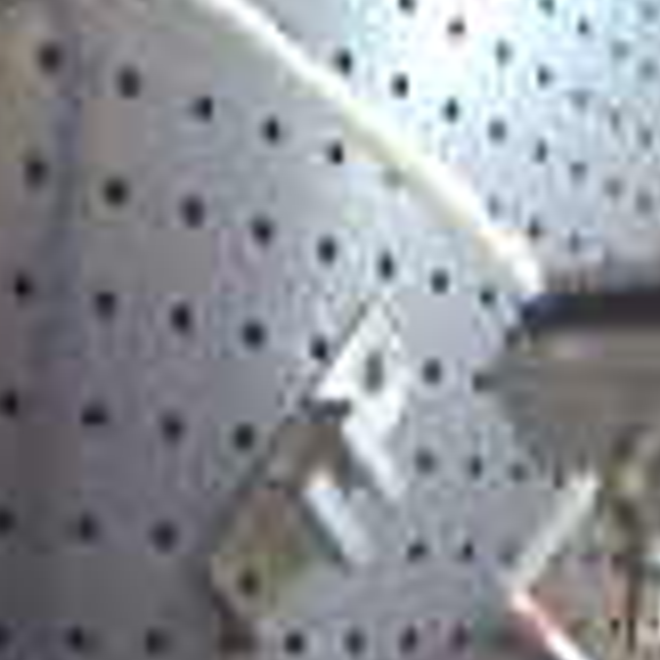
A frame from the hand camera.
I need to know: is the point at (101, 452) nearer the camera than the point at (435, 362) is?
yep

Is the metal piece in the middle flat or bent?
It is bent, with tabs that stick out at an angle.

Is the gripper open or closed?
It can't be told from this photo, because no pair of gripper fingers is clearly visible.

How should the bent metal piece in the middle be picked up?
Grip it firmly by its flat sides, taking care around its thin metal edges.

